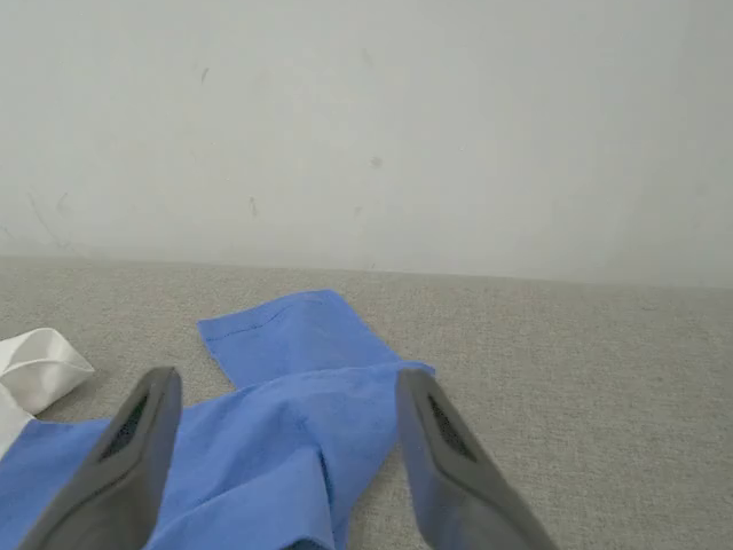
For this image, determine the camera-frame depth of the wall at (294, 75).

19.6 in

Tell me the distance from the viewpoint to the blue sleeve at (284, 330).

13.5 in

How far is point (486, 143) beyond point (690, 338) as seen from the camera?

5.4 in

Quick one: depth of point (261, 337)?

13.8 in

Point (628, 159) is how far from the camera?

19.9 in

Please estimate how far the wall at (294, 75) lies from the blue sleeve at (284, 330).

10.2 in

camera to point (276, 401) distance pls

10.3 in

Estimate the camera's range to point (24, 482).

9.5 in

